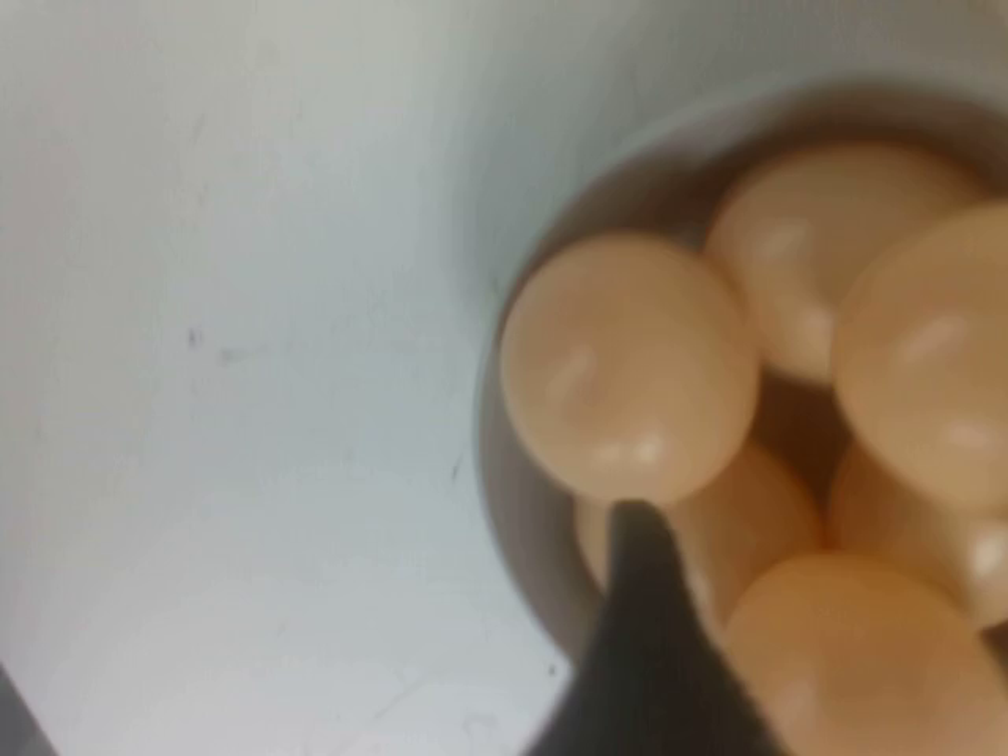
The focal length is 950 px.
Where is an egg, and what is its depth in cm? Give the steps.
Position in the image: (632, 363)
Edges: (500, 366), (756, 366)
Size in pixels = 756 - 500 = 256 px
Physical size ≈ 4.3 cm
Distance = focal length · physical size / size in pixels = 950 · 4.3 / 256 = 16.0 cm
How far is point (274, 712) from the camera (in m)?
0.27
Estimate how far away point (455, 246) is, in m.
0.23
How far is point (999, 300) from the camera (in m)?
0.12
